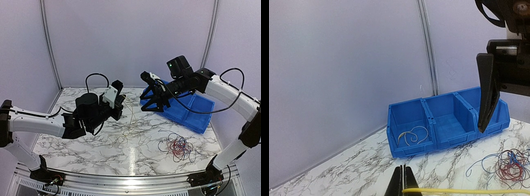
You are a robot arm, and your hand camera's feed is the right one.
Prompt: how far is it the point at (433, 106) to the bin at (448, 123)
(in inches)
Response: 4.0 inches.

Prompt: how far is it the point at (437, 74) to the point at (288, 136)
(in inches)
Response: 33.8 inches.

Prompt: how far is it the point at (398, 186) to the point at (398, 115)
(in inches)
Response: 22.2 inches.

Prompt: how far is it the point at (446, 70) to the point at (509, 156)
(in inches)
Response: 22.4 inches.

